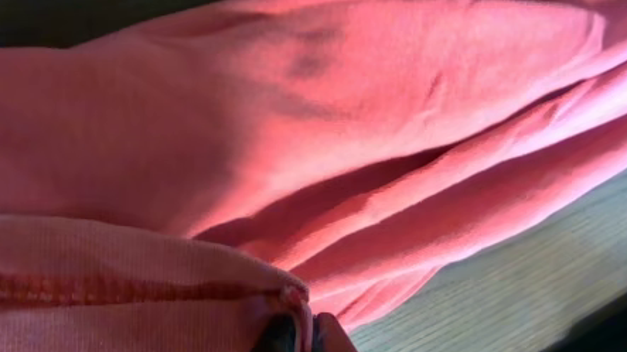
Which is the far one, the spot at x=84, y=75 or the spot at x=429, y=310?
spot at x=429, y=310
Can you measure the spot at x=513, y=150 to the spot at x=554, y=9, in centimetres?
6.2
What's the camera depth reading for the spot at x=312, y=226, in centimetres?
17.5
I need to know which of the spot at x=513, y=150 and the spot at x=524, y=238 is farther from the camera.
spot at x=524, y=238
